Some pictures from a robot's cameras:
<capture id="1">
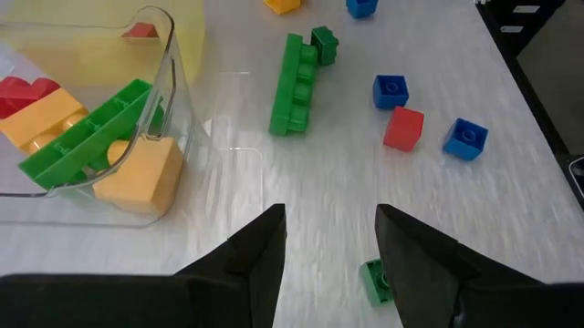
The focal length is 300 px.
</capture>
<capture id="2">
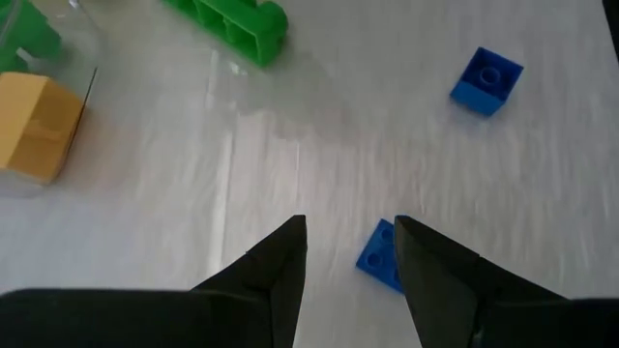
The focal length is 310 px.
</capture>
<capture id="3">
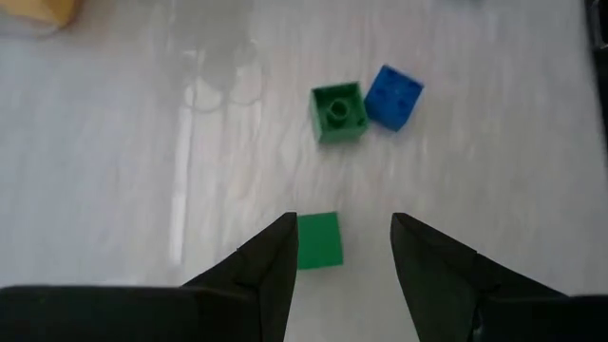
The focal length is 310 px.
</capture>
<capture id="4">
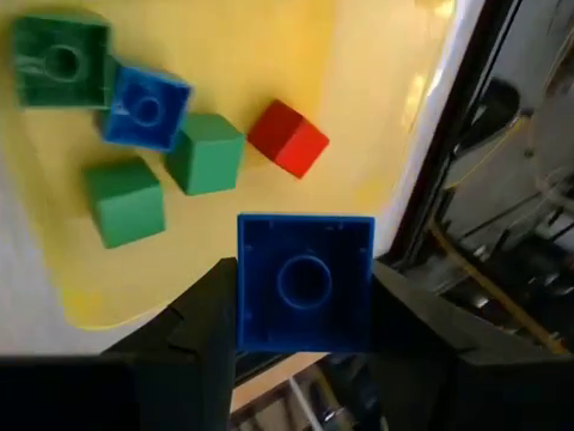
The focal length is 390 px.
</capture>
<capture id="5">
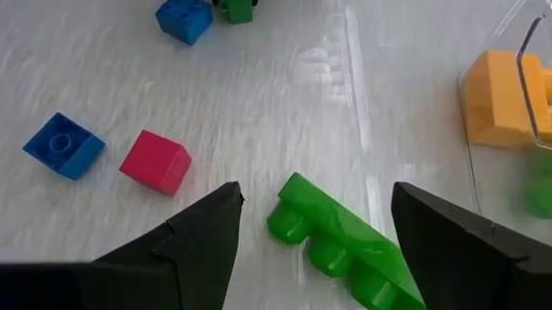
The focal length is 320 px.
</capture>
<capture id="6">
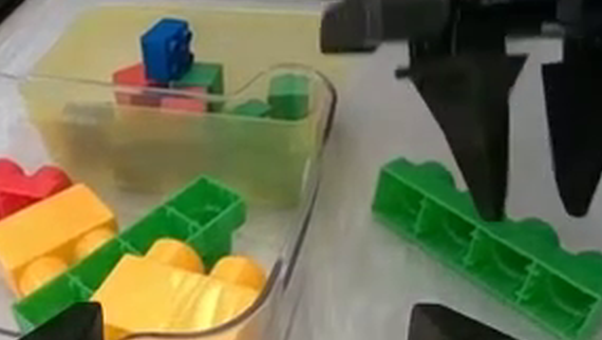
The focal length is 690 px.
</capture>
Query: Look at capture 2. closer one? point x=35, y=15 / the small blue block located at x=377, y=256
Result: the small blue block located at x=377, y=256
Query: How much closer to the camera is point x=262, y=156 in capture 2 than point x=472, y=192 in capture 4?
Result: 294.7 cm
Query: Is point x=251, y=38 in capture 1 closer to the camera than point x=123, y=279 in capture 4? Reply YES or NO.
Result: NO
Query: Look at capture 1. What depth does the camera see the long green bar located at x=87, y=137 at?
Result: ~26.9 cm
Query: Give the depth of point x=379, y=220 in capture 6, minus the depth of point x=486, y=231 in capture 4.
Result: -351.3 cm
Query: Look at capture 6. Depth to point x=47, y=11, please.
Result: ~63.0 cm
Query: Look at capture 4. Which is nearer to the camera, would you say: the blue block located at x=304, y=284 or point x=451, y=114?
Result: the blue block located at x=304, y=284
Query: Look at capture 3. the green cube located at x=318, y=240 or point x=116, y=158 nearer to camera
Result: the green cube located at x=318, y=240
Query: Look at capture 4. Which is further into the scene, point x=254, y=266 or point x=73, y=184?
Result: point x=73, y=184
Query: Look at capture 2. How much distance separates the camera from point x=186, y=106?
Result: ~23.4 cm
